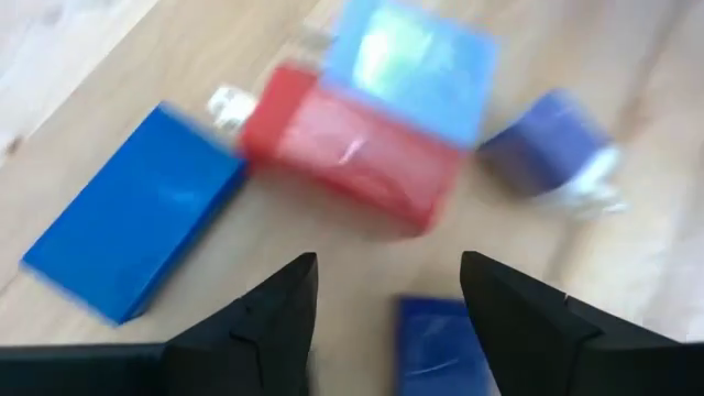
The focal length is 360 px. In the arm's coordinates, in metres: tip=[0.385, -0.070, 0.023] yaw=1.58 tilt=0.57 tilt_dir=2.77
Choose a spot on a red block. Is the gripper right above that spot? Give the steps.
Red block: pixel (351, 162)
Going straight down, the gripper lands at: (366, 264)
Offset right in the picture ≈ -0.012 m
Offset up in the picture ≈ 0.031 m
Picture right, in the arm's axes = (cos(yaw), sin(yaw)) = (cos(1.58), sin(1.58)) = (-0.009, 1.000)
Picture up, in the arm's axes = (-sin(yaw), cos(yaw)) = (-1.000, -0.009)
Move = offset right × picture right + offset up × picture up = -0.012 × (-0.009, 1.000) + 0.031 × (-1.000, -0.009) = (-0.031, -0.012) m
Goal = tip + move = (0.385, -0.070) + (-0.031, -0.012) = (0.354, -0.082) m
Distance to move = √((-0.031)² + (-0.012)²) = 0.033 m
Lined up (within 0.02 m)? 0.033 ≥ 0.02, so no
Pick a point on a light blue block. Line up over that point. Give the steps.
Light blue block: pixel (413, 64)
Going straight down, the gripper lands at: (366, 264)
Offset right in the picture ≈ 0.009 m
Offset up in the picture ≈ 0.065 m
Picture right, in the arm's axes = (cos(yaw), sin(yaw)) = (cos(1.58), sin(1.58)) = (-0.009, 1.000)
Picture up, in the arm's axes = (-sin(yaw), cos(yaw)) = (-1.000, -0.009)
Move = offset right × picture right + offset up × picture up = 0.009 × (-0.009, 1.000) + 0.065 × (-1.000, -0.009) = (-0.065, 0.008) m
Goal = tip + move = (0.385, -0.070) + (-0.065, 0.008) = (0.320, -0.062) m
Distance to move = √((-0.065)² + 0.008²) = 0.065 m
Already lined up (within 0.02 m)? 0.065 ≥ 0.02, so no
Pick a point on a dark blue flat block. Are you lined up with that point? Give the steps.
Dark blue flat block: pixel (139, 215)
Going straight down, the gripper lands at: (366, 264)
Offset right in the picture ≈ -0.074 m
Offset up in the picture ≈ 0.015 m
Picture right, in the arm's axes = (cos(yaw), sin(yaw)) = (cos(1.58), sin(1.58)) = (-0.009, 1.000)
Picture up, in the arm's axes = (-sin(yaw), cos(yaw)) = (-1.000, -0.009)
Move = offset right × picture right + offset up × picture up = -0.074 × (-0.009, 1.000) + 0.015 × (-1.000, -0.009) = (-0.014, -0.074) m
Goal = tip + move = (0.385, -0.070) + (-0.014, -0.074) = (0.371, -0.144) m
Distance to move = √((-0.014)² + (-0.074)²) = 0.075 m
Lined up (within 0.02 m)? 0.075 ≥ 0.02, so no
